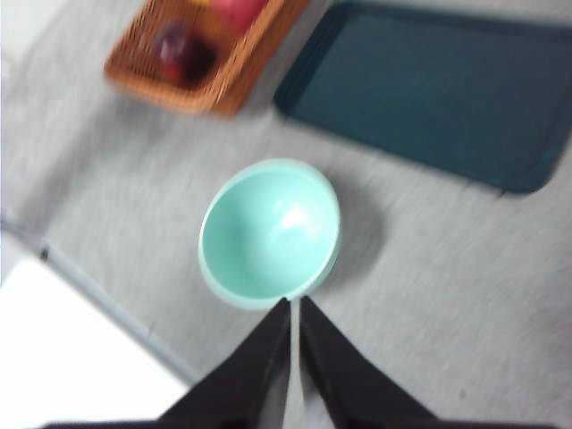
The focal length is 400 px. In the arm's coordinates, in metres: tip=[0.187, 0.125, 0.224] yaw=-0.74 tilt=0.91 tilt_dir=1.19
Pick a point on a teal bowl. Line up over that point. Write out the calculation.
Teal bowl: pixel (269, 240)
Spot straight below the gripper: (408, 371)
Offset right in the image: about -0.109 m
Offset up in the image: about 0.113 m
Image right, in the arm's axes = (cos(yaw), sin(yaw)) = (cos(-0.74), sin(-0.74)) = (0.738, -0.674)
Image up, in the arm's axes = (-sin(yaw), cos(yaw)) = (0.674, 0.738)
Move = offset right * image right + offset up * image up = -0.109 * (0.738, -0.674) + 0.113 * (0.674, 0.738) = (-0.004, 0.157) m
Goal = tip + move = (0.187, 0.125) + (-0.004, 0.157) = (0.183, 0.282) m
Length of the move = sqrt((-0.004)^2 + 0.157^2) = 0.157 m
Lined up before moving (within 0.02 m)? 0.157 >= 0.02, so no
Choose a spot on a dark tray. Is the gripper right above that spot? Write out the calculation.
Dark tray: pixel (466, 96)
Spot straight below the gripper: (408, 371)
Offset right in the image: about 0.076 m
Offset up in the image: about 0.219 m
Image right, in the arm's axes = (cos(yaw), sin(yaw)) = (cos(-0.74), sin(-0.74)) = (0.738, -0.674)
Image up, in the arm's axes = (-sin(yaw), cos(yaw)) = (0.674, 0.738)
Move = offset right * image right + offset up * image up = 0.076 * (0.738, -0.674) + 0.219 * (0.674, 0.738) = (0.204, 0.110) m
Goal = tip + move = (0.187, 0.125) + (0.204, 0.110) = (0.391, 0.235) m
Length of the move = sqrt(0.204^2 + 0.110^2) = 0.232 m
Lined up (within 0.02 m)? 0.232 >= 0.02, so no
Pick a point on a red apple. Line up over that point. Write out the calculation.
Red apple: pixel (185, 57)
Spot straight below the gripper: (408, 371)
Offset right in the image: about -0.199 m
Offset up in the image: about 0.333 m
Image right, in the arm's axes = (cos(yaw), sin(yaw)) = (cos(-0.74), sin(-0.74)) = (0.738, -0.674)
Image up, in the arm's axes = (-sin(yaw), cos(yaw)) = (0.674, 0.738)
Move = offset right * image right + offset up * image up = -0.199 * (0.738, -0.674) + 0.333 * (0.674, 0.738) = (0.078, 0.380) m
Goal = tip + move = (0.187, 0.125) + (0.078, 0.380) = (0.265, 0.505) m
Length of the move = sqrt(0.078^2 + 0.380^2) = 0.388 m
Lined up before moving (within 0.02 m)? 0.388 >= 0.02, so no
